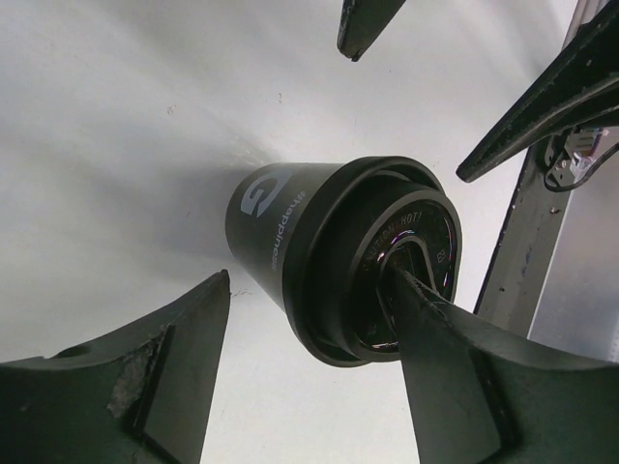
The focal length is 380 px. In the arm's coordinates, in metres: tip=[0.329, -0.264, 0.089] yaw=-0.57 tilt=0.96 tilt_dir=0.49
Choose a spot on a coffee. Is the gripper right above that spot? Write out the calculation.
Coffee: pixel (319, 242)
Spot straight below the gripper: (308, 279)
Error right in the picture ≈ -0.006 m, ignoring height (the point only appears right of the landing spot because of the viewpoint)
Error up in the picture ≈ 0.017 m
Picture right, in the arm's axes = (cos(yaw), sin(yaw)) = (cos(-0.57), sin(-0.57)) = (0.842, -0.540)
Picture up, in the arm's axes = (-sin(yaw), cos(yaw)) = (0.540, 0.842)
Move = error right × picture right + error up × picture up = -0.006 × (0.842, -0.540) + 0.017 × (0.540, 0.842) = (0.004, 0.018) m
New position = tip + move = (0.329, -0.264) + (0.004, 0.018) = (0.333, -0.246) m
Length of the move = √(0.004² + 0.018²) = 0.018 m
Lined up (within 0.02 m)? 0.018 < 0.02, so yes
